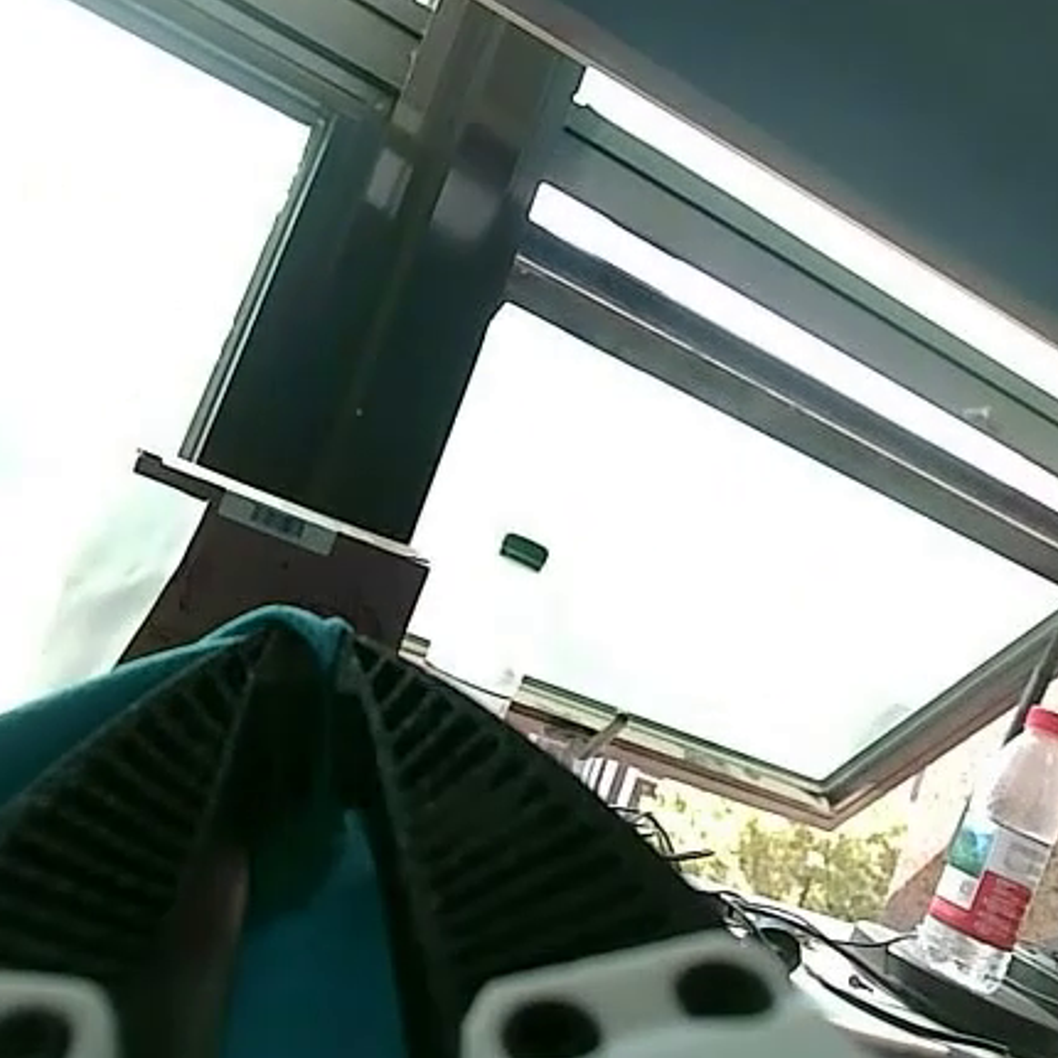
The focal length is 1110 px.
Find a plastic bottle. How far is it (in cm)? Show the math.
Location: (997, 857)
Edges: (951, 978), (1053, 711)
Size in pixels = sqrt((1053 - 951)^2 + (978 - 711)^2) = 286 px
Real size ≈ 21.3 cm
Depth = focal length * real size / size in pixels = 1110 * 21.3 / 286 = 82.7 cm
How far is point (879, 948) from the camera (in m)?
0.85
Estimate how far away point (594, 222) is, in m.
1.05
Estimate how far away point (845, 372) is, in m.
1.15
